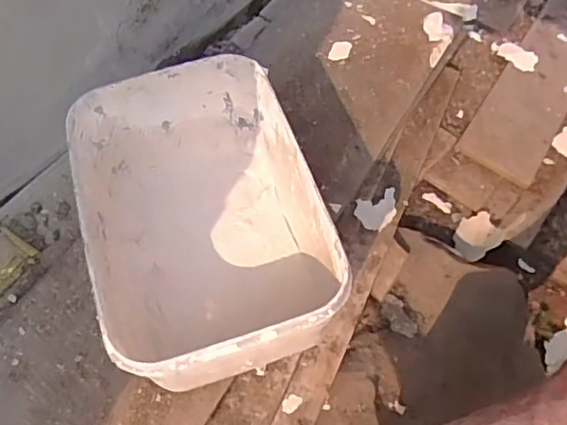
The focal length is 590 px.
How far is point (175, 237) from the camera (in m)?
0.34
